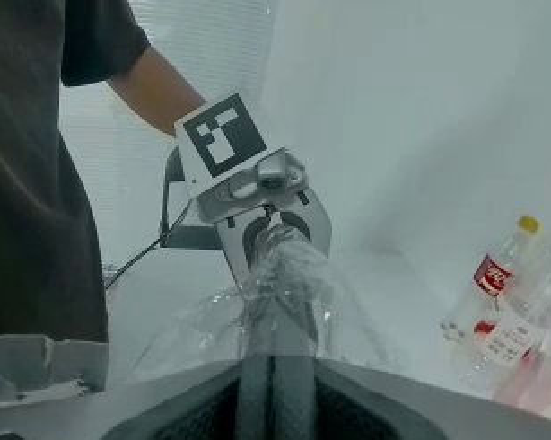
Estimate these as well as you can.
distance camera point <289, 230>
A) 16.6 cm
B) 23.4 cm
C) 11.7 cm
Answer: B
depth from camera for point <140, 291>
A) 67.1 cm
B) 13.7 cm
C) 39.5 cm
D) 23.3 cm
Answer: C
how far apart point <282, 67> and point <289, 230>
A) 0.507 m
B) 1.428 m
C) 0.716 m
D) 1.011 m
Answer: D
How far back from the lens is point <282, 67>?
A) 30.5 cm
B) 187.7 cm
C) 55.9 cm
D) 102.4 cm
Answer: D
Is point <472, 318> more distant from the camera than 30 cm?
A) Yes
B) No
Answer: A
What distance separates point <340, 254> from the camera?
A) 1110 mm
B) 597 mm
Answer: B
